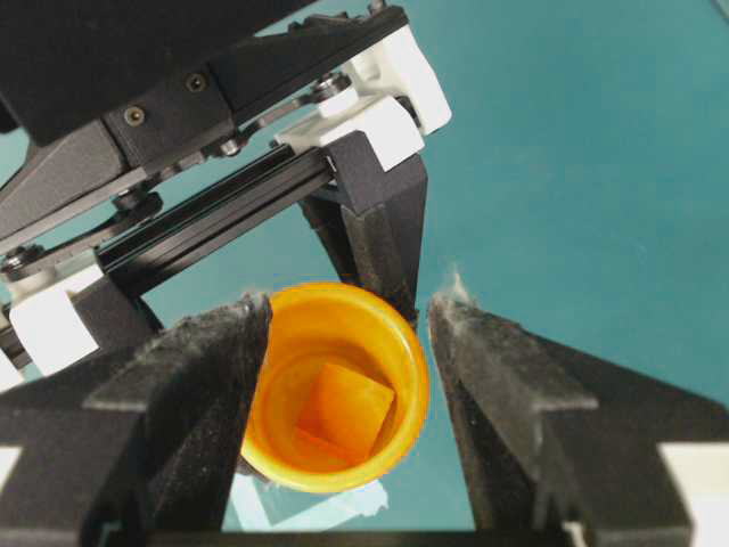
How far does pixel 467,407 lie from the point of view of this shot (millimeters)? 130
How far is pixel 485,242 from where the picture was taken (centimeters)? 39.2
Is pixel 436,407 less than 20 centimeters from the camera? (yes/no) No
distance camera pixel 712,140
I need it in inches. 15.9
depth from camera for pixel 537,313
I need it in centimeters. 37.8
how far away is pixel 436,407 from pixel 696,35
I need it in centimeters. 26.5
